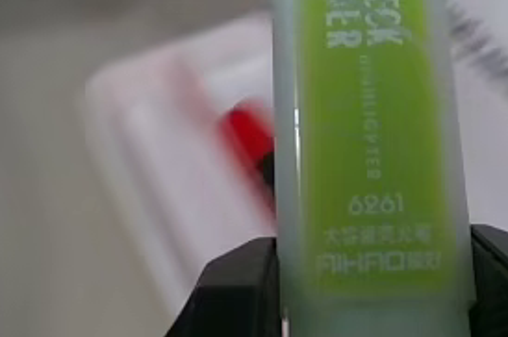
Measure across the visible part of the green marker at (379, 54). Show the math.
Actual size ≈ 2.3 cm
Endpoints: (276, 61), (446, 50)
Apparent size = √((446 − 276)² + (61 − 50)²) = 170 px
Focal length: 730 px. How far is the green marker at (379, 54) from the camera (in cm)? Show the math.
Distance = focal length × actual size ÷ apparent size = 730 × 2.3 ÷ 170 = 9.9 cm
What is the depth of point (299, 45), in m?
0.10
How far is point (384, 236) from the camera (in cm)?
9.0
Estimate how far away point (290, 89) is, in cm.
9.5
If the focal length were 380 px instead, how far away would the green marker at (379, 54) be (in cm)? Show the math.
Distance = focal length × actual size ÷ apparent size = 380 × 2.3 ÷ 170 = 5.1 cm
